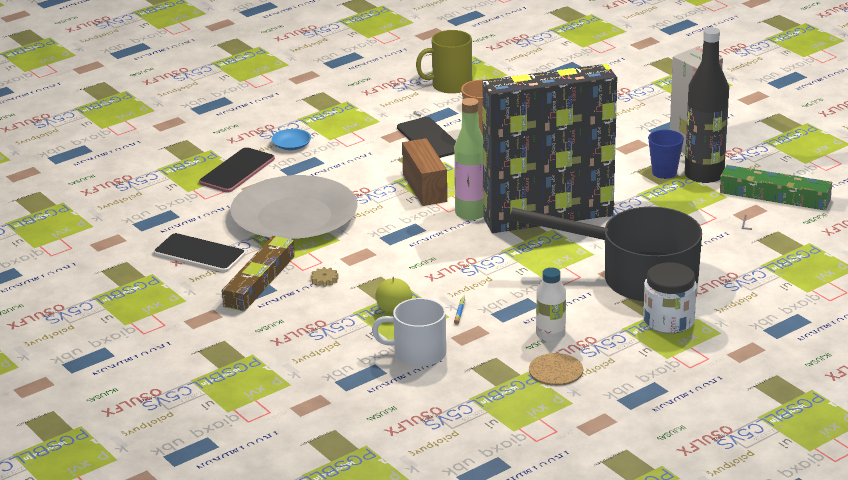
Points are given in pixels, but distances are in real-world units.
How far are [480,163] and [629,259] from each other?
0.382 metres

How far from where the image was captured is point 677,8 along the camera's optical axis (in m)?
4.805

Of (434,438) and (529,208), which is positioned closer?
(434,438)

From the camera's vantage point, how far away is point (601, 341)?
3681mm

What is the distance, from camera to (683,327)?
368.9 centimetres

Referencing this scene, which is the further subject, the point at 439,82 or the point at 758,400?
the point at 439,82

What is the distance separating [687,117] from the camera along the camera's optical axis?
4.103m

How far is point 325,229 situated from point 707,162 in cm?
73.8

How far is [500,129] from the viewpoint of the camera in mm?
3885

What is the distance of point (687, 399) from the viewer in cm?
353.1

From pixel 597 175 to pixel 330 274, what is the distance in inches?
20.86

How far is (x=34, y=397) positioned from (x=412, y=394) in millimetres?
621

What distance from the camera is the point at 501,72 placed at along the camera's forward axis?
179.30 inches

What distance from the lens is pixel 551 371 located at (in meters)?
3.600

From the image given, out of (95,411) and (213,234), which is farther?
(213,234)

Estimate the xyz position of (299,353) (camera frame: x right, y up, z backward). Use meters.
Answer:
(-0.210, -0.191, -3.669)

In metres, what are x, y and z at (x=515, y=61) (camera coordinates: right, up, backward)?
(0.193, 0.377, -4.597)
